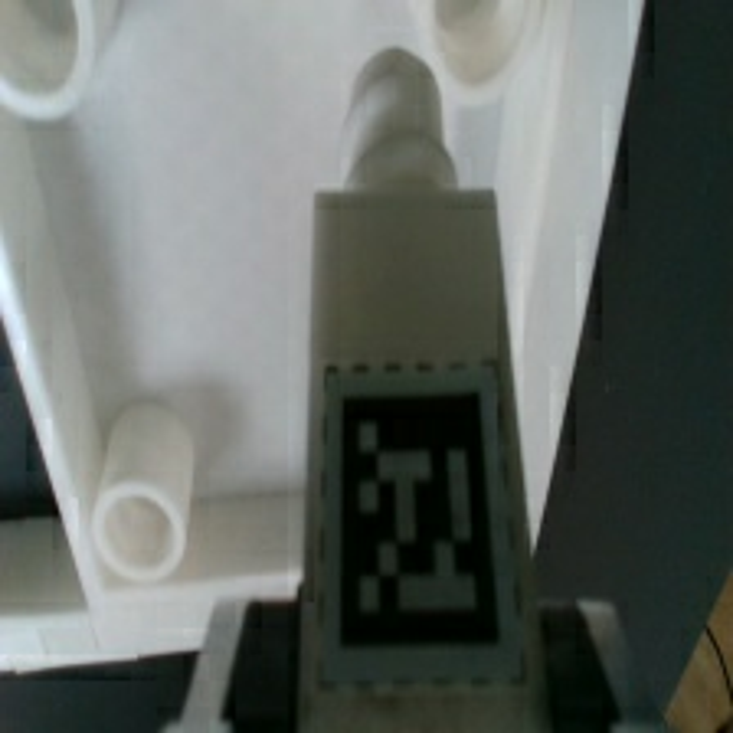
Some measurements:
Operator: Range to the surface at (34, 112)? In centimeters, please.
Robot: Somewhere near 14.2 cm.
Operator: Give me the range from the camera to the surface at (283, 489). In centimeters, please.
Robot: Maybe 22.2 cm.
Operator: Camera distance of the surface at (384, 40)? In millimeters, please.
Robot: About 161 mm.
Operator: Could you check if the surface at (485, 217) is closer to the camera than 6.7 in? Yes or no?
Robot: Yes.
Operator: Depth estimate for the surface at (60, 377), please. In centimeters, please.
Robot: Roughly 18.3 cm from the viewpoint.
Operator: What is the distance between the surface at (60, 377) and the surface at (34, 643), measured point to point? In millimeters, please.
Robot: Estimated: 76 mm.
